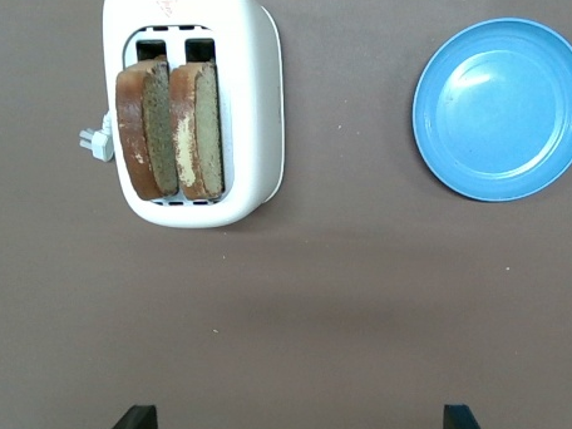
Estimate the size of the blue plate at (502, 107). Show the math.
Physical span ~ 19.6 cm
Opposite edges: (436, 175), (567, 44)
Span in pixels = sqrt((567 - 436)**2 + (175 - 44)**2) = 185 px
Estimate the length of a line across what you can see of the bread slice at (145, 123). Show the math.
Physical span ~ 10.3 cm
Opposite edges: (140, 62), (151, 198)
Span in pixels = sqrt((151 - 140)**2 + (198 - 62)**2) = 136 px
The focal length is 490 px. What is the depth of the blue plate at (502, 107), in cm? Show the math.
Depth = focal length * physical span / span in pixels = 490 * 19.6 / 185 = 51.9 cm
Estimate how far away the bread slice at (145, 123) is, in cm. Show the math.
Depth = focal length * physical span / span in pixels = 490 * 10.3 / 136 = 37.1 cm
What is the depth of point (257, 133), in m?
0.426
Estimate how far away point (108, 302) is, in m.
0.628
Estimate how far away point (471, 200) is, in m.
0.584
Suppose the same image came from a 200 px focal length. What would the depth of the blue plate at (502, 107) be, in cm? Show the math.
Depth = focal length * physical span / span in pixels = 200 * 19.6 / 185 = 21.2 cm
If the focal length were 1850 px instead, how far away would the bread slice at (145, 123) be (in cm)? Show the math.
Depth = focal length * physical span / span in pixels = 1850 * 10.3 / 136 = 140.1 cm
